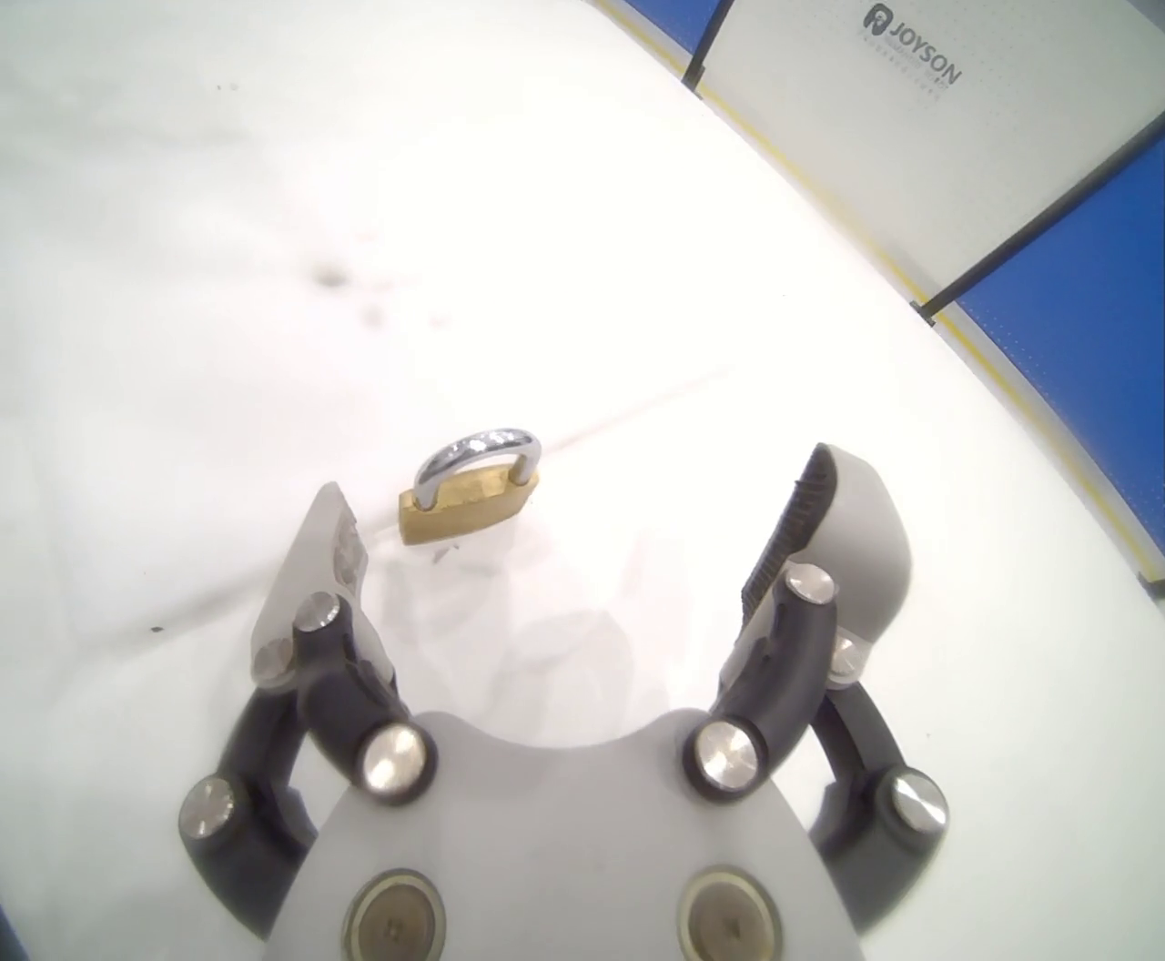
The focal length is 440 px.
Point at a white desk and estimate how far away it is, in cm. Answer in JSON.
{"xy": [227, 180], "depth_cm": 19.9}
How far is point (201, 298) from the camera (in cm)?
17.2
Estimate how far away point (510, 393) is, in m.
0.201
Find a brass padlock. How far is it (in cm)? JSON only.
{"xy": [468, 497], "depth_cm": 14.4}
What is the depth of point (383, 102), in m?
0.263
